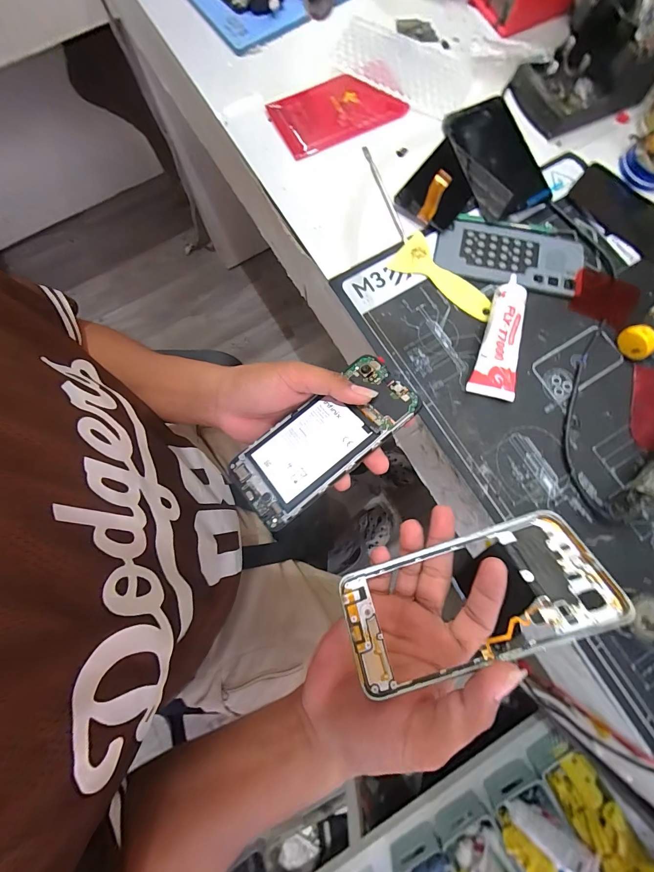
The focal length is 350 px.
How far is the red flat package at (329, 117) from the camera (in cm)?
41.1
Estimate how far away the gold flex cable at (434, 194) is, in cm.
36.3
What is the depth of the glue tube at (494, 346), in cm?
35.0
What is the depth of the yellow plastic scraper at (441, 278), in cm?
37.6
